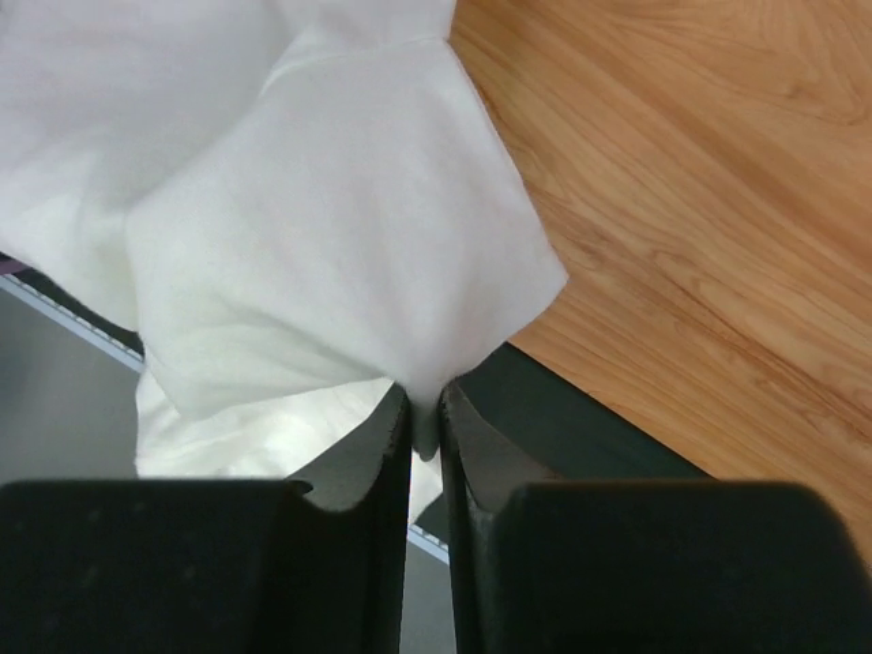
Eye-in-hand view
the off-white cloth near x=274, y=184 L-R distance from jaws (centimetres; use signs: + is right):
-5
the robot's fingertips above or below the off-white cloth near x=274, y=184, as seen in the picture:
below
